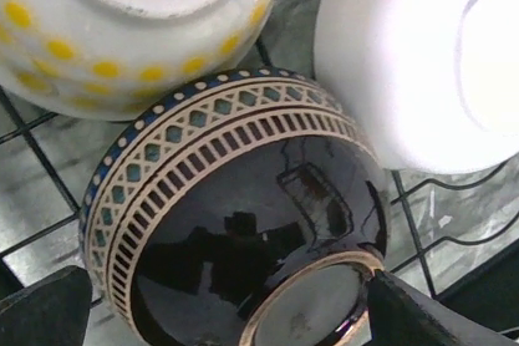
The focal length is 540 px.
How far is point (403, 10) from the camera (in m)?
0.184
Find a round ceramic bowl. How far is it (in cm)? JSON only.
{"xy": [233, 210], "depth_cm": 14.3}
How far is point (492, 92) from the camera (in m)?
0.187
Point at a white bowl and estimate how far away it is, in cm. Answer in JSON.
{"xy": [457, 24], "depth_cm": 17.9}
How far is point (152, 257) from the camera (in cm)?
14.6
